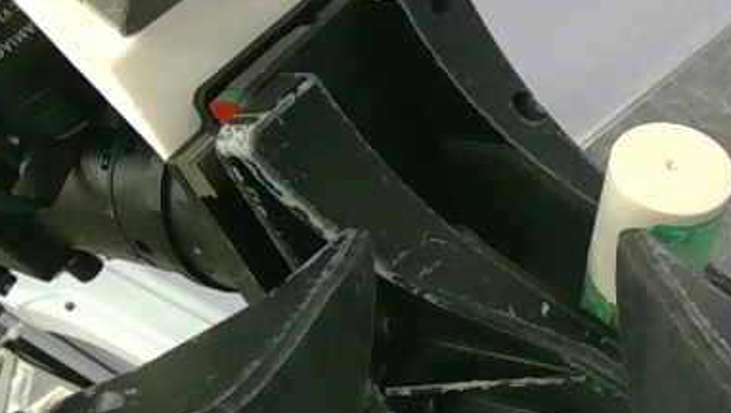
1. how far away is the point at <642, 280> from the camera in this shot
11.6 cm
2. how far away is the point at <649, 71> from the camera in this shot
78.4 cm
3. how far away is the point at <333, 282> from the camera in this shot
11.7 cm
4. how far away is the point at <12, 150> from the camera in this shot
23.0 cm
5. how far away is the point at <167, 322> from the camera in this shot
49.3 cm
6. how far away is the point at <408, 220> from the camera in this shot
16.7 cm
